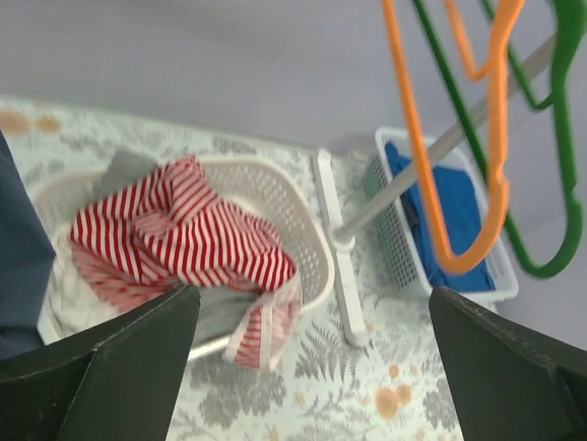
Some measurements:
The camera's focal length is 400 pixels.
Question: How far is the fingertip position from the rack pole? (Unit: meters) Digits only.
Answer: 0.373

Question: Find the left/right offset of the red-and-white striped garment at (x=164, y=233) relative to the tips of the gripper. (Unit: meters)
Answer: left by 0.165

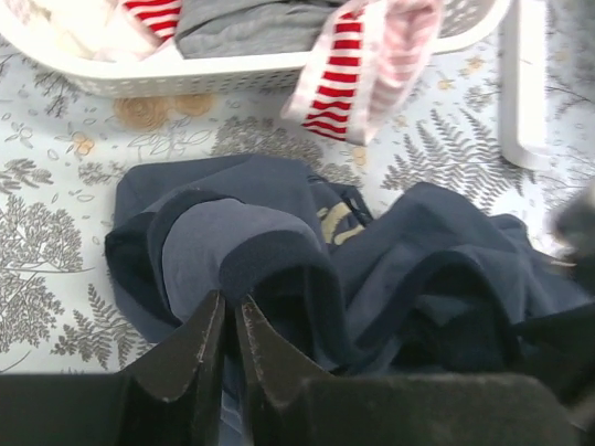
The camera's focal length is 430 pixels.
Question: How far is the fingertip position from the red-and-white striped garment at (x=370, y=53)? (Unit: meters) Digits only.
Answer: 0.180

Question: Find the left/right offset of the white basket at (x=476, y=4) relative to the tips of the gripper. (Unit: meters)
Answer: right by 0.176

